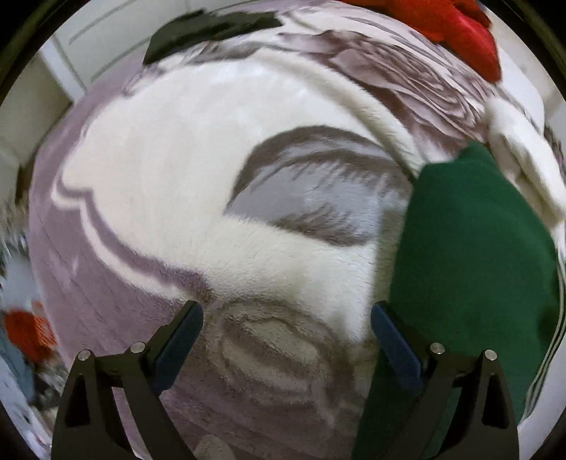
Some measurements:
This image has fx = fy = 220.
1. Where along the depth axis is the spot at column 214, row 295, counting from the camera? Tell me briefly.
From the lens, the spot at column 214, row 295 is about 156 mm away.
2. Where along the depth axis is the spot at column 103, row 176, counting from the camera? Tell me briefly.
From the lens, the spot at column 103, row 176 is about 186 mm away.
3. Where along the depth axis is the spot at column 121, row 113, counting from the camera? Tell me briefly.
From the lens, the spot at column 121, row 113 is about 222 mm away.
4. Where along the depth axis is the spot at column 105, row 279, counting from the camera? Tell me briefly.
From the lens, the spot at column 105, row 279 is about 152 mm away.
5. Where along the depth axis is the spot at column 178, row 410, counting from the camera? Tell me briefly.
From the lens, the spot at column 178, row 410 is about 126 mm away.
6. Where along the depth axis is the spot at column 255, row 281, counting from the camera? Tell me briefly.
From the lens, the spot at column 255, row 281 is about 161 mm away.
